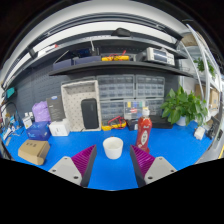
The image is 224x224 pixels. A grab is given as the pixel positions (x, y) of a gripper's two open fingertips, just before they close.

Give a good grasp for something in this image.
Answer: [[103, 152], [123, 150]]

